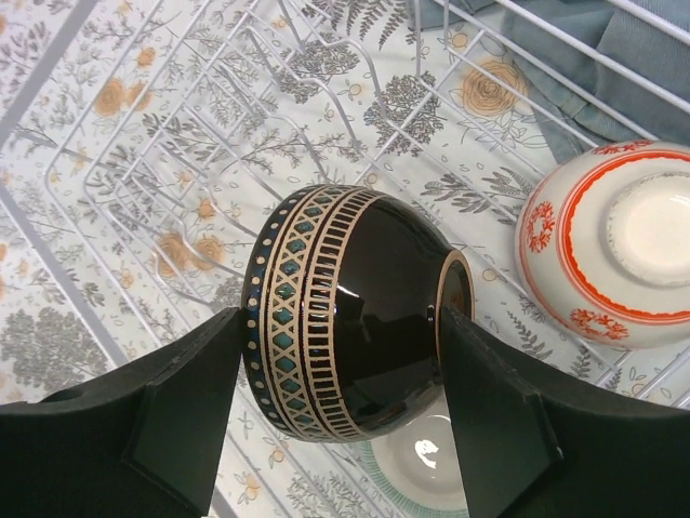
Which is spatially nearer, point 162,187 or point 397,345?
point 397,345

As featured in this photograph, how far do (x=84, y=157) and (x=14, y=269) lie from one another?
0.146 meters

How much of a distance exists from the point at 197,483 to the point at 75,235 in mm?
395

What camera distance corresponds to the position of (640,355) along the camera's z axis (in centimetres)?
24.2

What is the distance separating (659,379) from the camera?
0.771 ft

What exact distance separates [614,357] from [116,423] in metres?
0.268

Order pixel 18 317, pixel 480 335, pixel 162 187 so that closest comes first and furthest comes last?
1. pixel 480 335
2. pixel 162 187
3. pixel 18 317

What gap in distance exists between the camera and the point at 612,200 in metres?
0.189

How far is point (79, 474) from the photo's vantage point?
6.0 centimetres

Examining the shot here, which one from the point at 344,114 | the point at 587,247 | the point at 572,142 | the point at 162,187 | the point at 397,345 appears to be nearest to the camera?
the point at 397,345

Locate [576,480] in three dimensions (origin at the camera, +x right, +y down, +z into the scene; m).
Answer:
(0.035, 0.033, 0.062)

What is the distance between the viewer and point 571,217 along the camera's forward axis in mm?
205

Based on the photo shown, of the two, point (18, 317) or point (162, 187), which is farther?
point (18, 317)

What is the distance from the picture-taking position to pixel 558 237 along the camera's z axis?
0.686 ft

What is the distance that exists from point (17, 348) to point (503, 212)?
1.567 ft

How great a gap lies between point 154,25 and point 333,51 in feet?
0.652

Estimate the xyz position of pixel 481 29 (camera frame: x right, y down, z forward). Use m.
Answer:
(0.088, -0.147, 0.272)

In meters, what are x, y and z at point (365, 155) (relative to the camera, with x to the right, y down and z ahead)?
(0.015, -0.076, 0.312)

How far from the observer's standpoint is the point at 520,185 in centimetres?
27.5

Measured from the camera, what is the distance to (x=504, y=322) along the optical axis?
0.269 metres

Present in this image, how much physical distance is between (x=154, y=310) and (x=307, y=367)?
0.281 metres

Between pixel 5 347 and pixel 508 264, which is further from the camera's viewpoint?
pixel 5 347

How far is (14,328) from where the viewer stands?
0.432 metres
